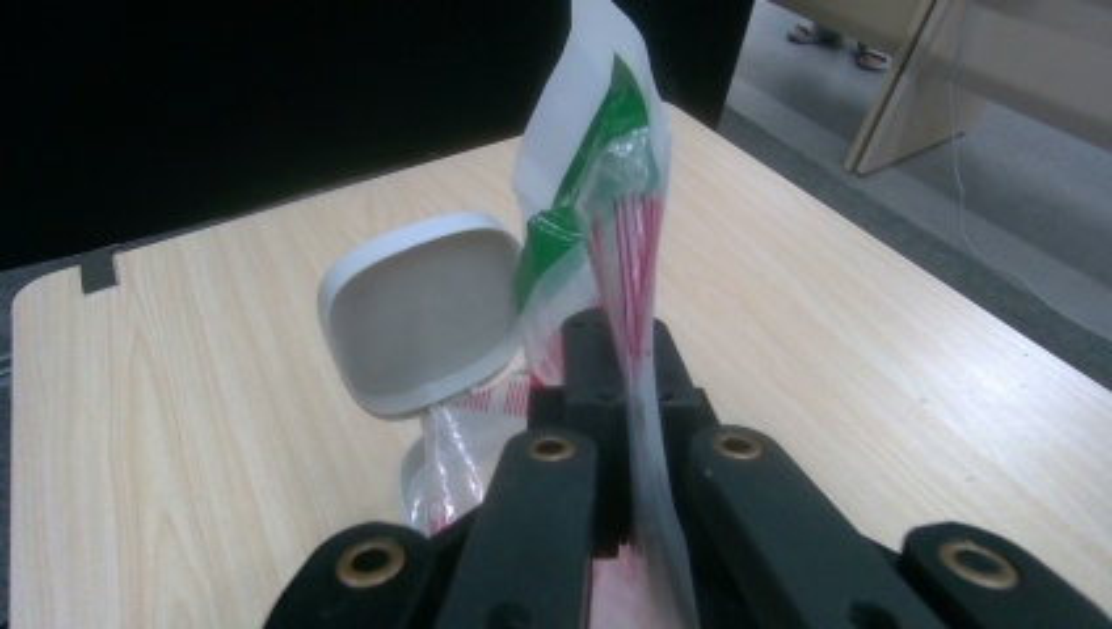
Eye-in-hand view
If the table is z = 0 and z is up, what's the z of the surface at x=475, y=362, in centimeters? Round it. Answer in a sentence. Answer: It's 11 centimetres up.
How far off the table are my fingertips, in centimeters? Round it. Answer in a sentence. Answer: I'd estimate 21 centimetres.
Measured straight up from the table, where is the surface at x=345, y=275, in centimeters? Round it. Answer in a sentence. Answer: Its height is 18 centimetres.
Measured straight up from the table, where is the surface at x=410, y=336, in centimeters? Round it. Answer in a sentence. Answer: Its height is 14 centimetres.
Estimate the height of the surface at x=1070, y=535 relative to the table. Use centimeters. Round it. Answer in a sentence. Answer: It's 0 centimetres up.
